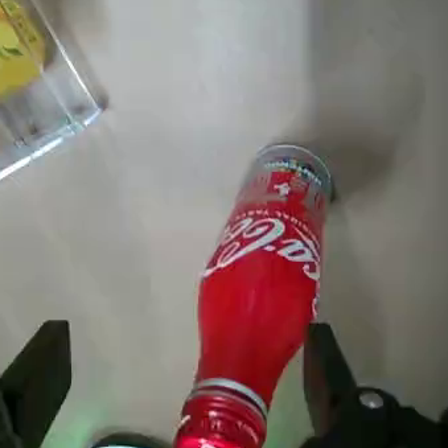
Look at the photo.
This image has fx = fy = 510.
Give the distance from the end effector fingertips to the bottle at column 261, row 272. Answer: Approximately 6 cm.
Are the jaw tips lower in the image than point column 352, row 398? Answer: No.
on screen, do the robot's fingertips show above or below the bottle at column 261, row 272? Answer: Below.
